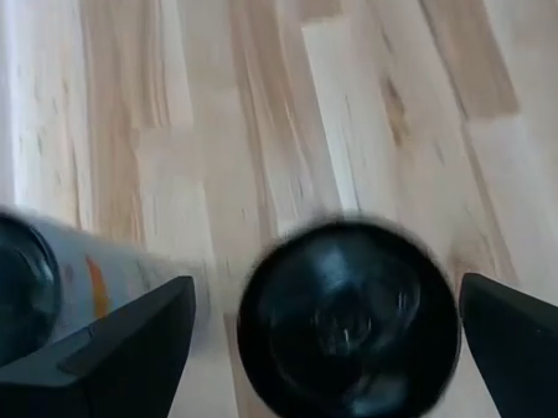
Q1. How far off is the Arctic-labelled can at pixel [6, 279] from the fingertips in each gripper direction?
[1] right 8.5 cm, then up 0.6 cm, then back 0.2 cm [2] left 8.5 cm, then up 0.6 cm, then back 0.2 cm
A1. 2

